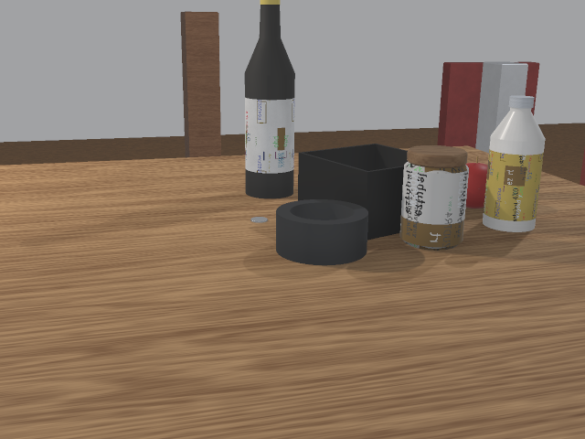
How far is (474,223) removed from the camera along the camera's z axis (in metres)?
0.92

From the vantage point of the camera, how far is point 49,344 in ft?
1.86

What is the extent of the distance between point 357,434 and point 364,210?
15.15 inches

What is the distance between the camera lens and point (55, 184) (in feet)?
3.64

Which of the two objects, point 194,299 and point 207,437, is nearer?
point 207,437

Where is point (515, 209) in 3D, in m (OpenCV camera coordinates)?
(0.289, -0.012, 0.879)

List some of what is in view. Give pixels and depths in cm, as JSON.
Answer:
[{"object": "jar", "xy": [434, 197], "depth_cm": 78.9}, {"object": "bottle", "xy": [514, 169], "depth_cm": 86.5}]

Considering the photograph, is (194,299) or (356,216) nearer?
(194,299)

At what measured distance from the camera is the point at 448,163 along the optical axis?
780mm

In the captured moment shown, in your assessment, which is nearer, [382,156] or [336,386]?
[336,386]

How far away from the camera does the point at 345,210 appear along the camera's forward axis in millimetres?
821

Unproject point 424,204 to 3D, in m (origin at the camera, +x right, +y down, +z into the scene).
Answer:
(0.155, -0.018, 0.795)

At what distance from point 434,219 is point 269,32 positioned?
1.278 feet

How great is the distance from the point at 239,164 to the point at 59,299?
26.05 inches

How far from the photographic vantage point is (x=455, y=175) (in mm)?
784

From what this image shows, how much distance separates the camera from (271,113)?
1.00 meters

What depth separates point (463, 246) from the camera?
2.718 feet

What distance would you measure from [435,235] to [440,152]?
0.323 feet
